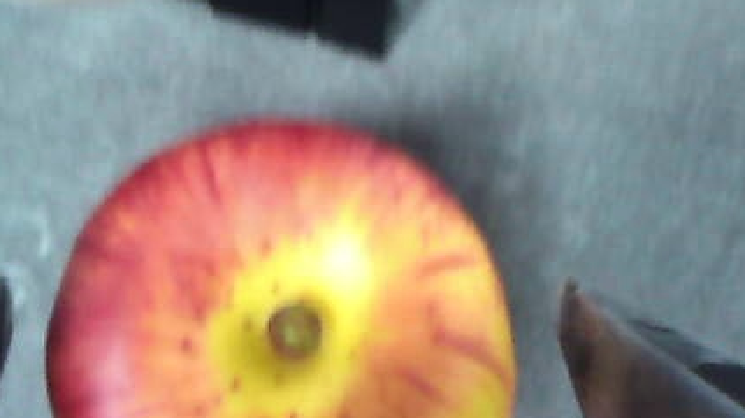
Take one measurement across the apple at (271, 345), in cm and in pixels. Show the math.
True span ≈ 6.3 cm
Opposite edges: (48, 345), (512, 345)
Span in pixels = 512 − 48 = 464 px
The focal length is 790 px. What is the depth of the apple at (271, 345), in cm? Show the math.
Distance from the camera = focal length × true span ÷ span in pixels = 790 × 6.3 ÷ 464 = 10.7 cm
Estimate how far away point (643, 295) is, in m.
0.16
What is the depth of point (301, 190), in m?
0.11
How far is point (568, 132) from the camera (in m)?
0.18
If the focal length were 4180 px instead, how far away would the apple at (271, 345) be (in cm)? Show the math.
Distance from the camera = focal length × true span ÷ span in pixels = 4180 × 6.3 ÷ 464 = 56.8 cm
